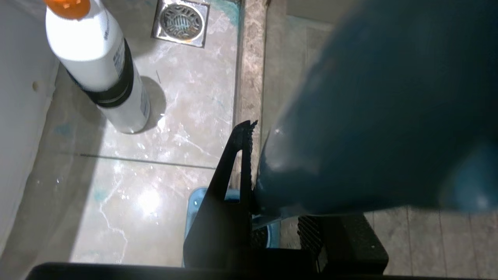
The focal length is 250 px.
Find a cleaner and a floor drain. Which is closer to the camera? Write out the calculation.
Cleaner: pixel (101, 77), depth ≈ 25.4 cm
Floor drain: pixel (182, 17), depth ≈ 47.8 cm
Comparison: 25.4 < 47.8
Closer: cleaner
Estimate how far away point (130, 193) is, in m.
0.401
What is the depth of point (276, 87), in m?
0.446
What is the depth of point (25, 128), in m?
0.360
